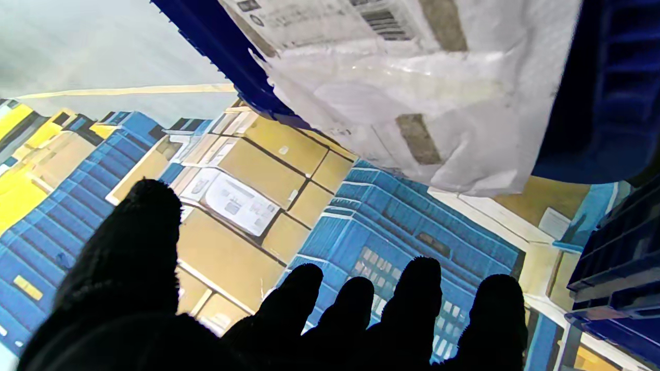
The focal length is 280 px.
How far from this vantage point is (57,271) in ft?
0.76

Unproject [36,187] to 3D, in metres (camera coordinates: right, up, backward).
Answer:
(-0.279, -0.002, -0.253)

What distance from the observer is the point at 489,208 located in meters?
0.30

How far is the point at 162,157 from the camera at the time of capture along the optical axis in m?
0.28

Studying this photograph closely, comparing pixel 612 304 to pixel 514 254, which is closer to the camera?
pixel 612 304

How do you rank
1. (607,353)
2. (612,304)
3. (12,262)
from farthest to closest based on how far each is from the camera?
1. (607,353)
2. (12,262)
3. (612,304)

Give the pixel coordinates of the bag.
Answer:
[413,87]

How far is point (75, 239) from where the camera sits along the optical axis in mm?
243

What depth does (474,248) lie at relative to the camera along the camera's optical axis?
288 millimetres

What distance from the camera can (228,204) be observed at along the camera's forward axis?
0.874 ft

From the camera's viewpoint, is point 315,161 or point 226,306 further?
point 315,161

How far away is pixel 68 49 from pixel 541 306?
0.57 m

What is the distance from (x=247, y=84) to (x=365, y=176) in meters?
0.14

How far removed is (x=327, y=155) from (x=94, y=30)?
0.30 meters

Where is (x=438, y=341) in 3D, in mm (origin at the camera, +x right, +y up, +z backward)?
(96, -138, -252)

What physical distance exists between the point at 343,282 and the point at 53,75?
37.8 cm

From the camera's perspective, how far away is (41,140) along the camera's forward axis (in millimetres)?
270

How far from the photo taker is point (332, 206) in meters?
0.28
